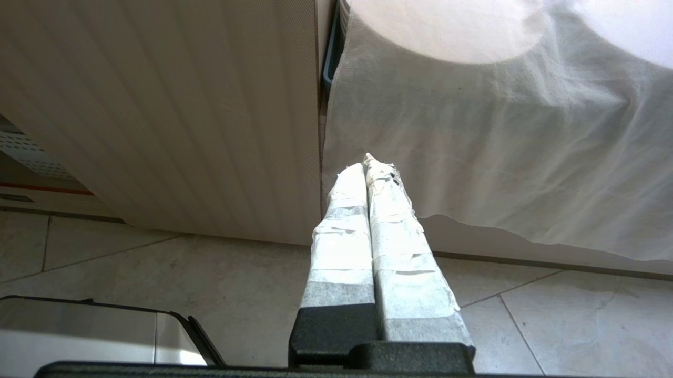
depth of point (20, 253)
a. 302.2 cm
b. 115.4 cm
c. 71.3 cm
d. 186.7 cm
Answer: c
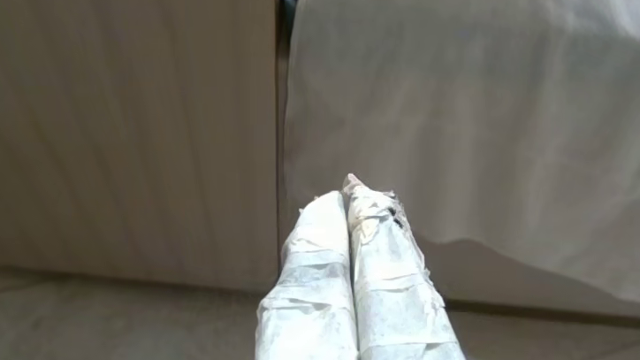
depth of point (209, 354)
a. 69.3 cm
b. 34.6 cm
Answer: a
